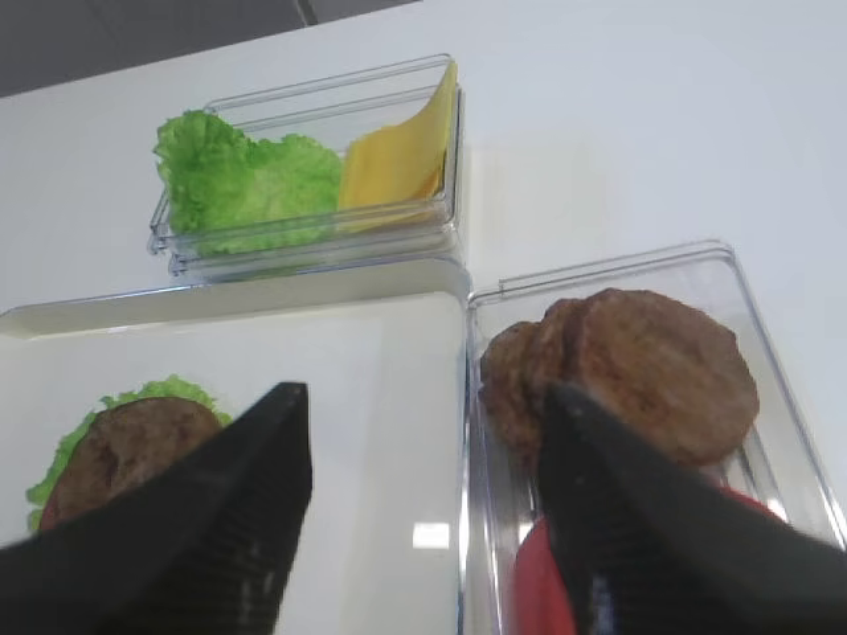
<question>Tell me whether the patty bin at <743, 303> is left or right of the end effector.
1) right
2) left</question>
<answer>1) right</answer>
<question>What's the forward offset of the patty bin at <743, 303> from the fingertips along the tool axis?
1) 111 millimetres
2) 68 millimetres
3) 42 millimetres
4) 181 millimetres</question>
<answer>4) 181 millimetres</answer>
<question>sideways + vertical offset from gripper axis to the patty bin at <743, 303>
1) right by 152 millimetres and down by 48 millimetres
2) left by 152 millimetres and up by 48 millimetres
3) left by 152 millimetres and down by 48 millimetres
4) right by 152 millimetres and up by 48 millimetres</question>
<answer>1) right by 152 millimetres and down by 48 millimetres</answer>
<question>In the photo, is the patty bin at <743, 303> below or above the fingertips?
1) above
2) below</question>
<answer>1) above</answer>
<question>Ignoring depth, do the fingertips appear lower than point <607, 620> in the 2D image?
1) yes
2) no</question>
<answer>2) no</answer>
